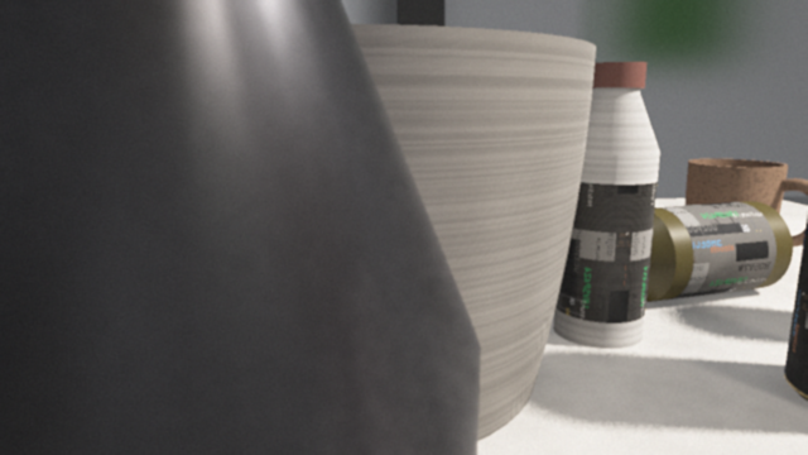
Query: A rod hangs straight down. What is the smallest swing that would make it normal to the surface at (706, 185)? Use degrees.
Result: 89
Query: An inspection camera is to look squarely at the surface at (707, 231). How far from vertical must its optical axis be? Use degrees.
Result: 51
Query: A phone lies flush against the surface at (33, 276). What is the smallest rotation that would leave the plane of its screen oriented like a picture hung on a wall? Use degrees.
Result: 22
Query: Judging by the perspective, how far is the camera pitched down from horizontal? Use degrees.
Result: 12
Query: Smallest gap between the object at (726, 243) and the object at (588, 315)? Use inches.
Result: 0.2
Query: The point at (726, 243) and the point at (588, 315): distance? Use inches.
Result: 5.0
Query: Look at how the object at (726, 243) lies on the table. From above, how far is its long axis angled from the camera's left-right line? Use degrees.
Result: 18
